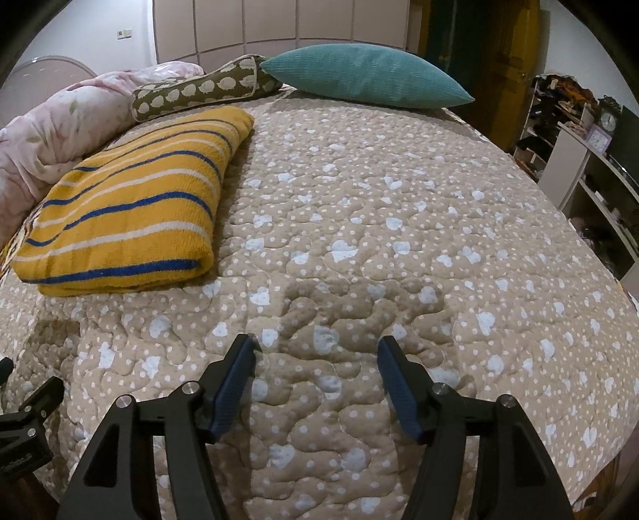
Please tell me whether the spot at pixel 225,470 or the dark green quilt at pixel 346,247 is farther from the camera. There isn't a dark green quilt in this view.
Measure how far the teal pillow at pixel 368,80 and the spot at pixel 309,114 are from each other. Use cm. 14.9 centimeters
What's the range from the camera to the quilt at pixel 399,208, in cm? 18.8 centimeters
